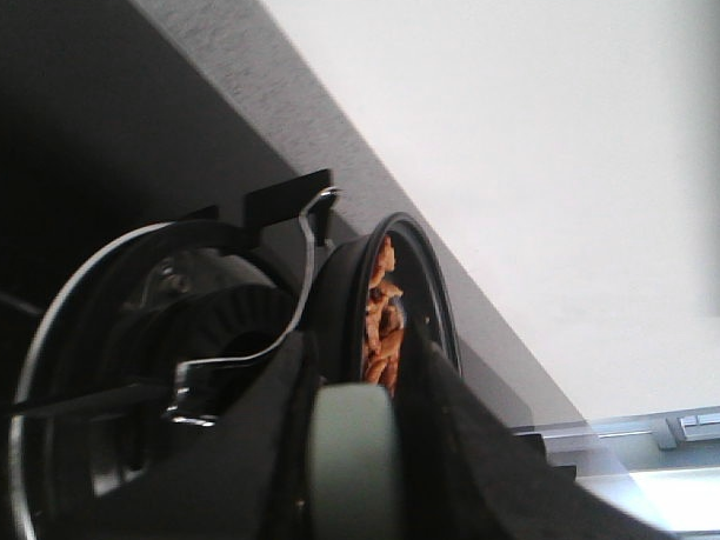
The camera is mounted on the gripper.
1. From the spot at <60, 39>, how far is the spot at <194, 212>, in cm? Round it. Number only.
9
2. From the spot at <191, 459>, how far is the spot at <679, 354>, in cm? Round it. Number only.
93
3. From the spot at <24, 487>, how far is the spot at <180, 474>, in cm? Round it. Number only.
15
